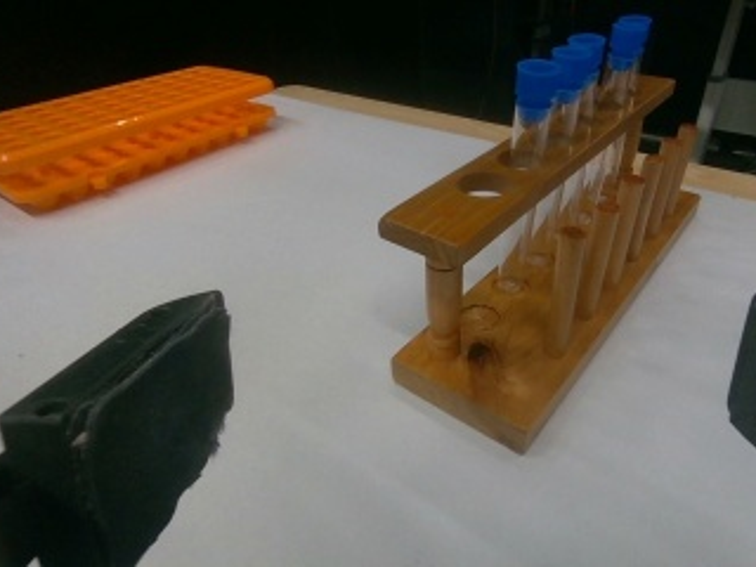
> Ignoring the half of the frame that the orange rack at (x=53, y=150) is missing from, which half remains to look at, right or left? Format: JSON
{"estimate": "left"}
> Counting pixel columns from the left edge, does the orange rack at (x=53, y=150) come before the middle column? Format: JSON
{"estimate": "yes"}
